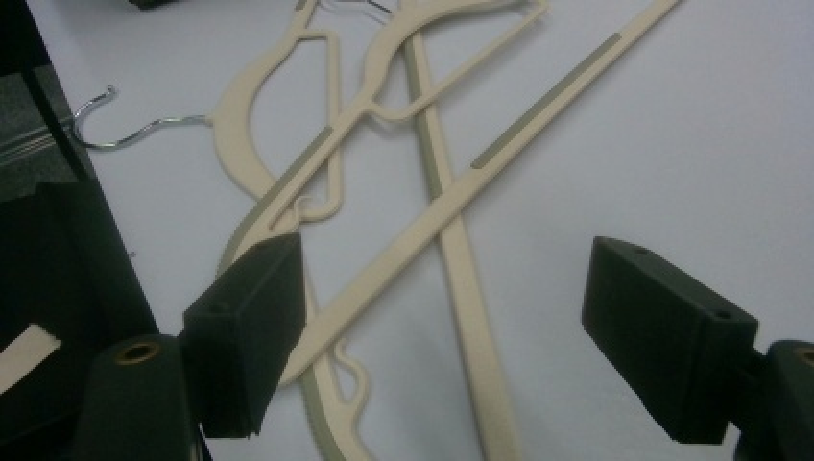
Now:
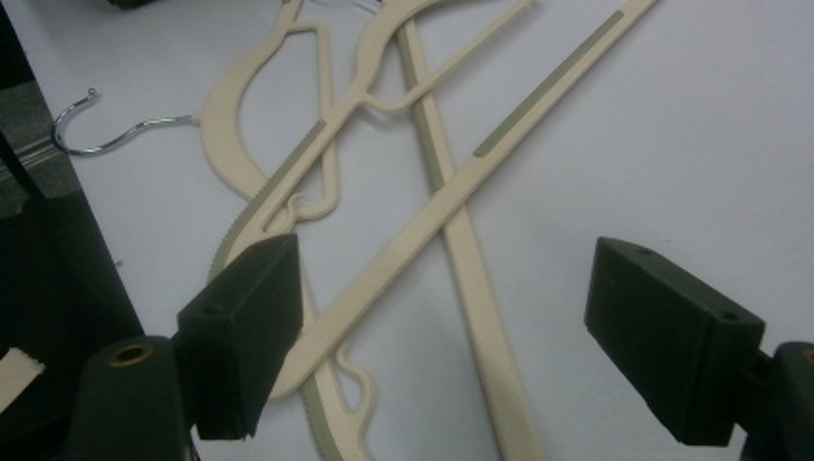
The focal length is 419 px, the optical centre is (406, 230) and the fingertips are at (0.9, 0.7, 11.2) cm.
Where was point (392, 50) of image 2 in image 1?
[399, 61]
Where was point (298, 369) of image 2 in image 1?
[298, 361]
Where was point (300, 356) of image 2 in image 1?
[300, 349]
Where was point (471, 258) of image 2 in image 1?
[464, 262]
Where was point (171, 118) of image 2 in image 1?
[185, 117]
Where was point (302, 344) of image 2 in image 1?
[303, 340]
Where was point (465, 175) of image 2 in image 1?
[462, 185]
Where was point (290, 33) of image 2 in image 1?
[302, 39]
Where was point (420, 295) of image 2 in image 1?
[417, 294]
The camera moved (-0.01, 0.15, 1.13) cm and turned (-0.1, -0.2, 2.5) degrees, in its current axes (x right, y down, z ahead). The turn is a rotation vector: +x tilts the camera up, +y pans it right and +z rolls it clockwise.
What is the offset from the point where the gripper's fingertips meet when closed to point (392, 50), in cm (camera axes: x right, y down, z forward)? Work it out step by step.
Same point in image 1: (399, 61)
Lens distortion: small, but the shift is too small to rely on once the turn is undone
Estimated depth ≈ 25.5 cm
Right of the camera = (x - centre x) × depth / focal length = (392 - 406) × 25.5 / 419 = -0.9 cm
Down from the camera = (y - centre y) × depth / focal length = (50 - 230) × 25.5 / 419 = -11.0 cm
From the fingertips = (right, down, depth) - fingertips = (-0.9, -11.0, 25.5) - (0.9, 0.7, 11.2) = (-1.8, -11.7, 14.3) cm
Is that point where the fingertips would close? no
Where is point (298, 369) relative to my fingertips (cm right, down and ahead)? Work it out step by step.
Same point in image 1: (298, 361)
Lens distortion: small
With the camera's turn undone = (298, 361) rotated by (0.1, 0.2, -2.5) degrees = (305, 365)
Parallax in x = 305 - 298 = 7 px, too small to triangulate
Estimated depth ≈ 14.7 cm
Right of the camera = (x - centre x) × depth / focal length = (298 - 406) × 14.7 / 419 = -3.8 cm
Down from the camera = (y - centre y) × depth / focal length = (369 - 230) × 14.7 / 419 = 4.9 cm
From the fingertips = (right, down, depth) - fingertips = (-3.8, 4.9, 14.7) - (0.9, 0.7, 11.2) = (-4.7, 4.2, 3.5) cm
Is that point where the fingertips would close? no
